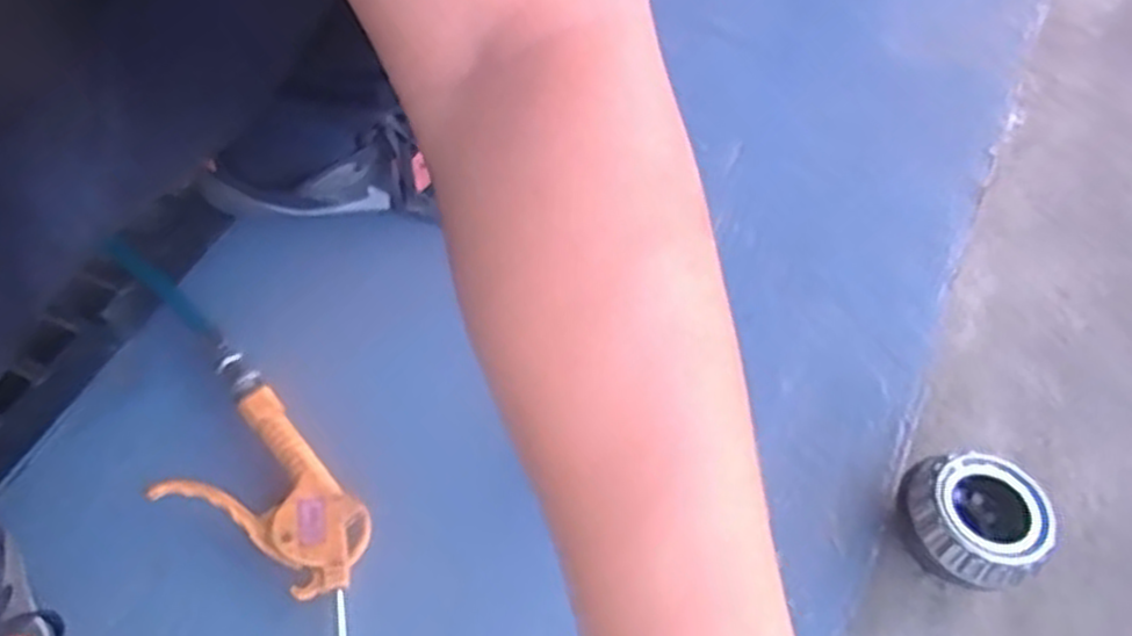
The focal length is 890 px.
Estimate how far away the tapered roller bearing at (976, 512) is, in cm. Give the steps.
Edge pixels: (899, 518), (1056, 519)
Actual size ~ 8.9 cm
Apparent size = sqrt((1056 - 899)**2 + (519 - 518)**2) = 157 px
Depth = focal length * actual size / apparent size = 890 * 8.9 / 157 = 50.5 cm
